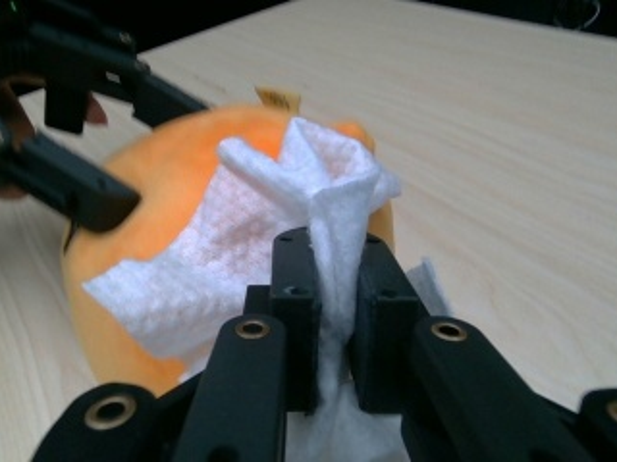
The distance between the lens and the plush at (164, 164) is 13.9 cm.
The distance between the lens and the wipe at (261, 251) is 11.1 cm.
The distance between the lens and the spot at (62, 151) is 13.2 cm.
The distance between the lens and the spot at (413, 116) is 33.9 cm.
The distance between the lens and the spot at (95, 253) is 12.8 cm.
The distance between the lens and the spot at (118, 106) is 39.2 cm.
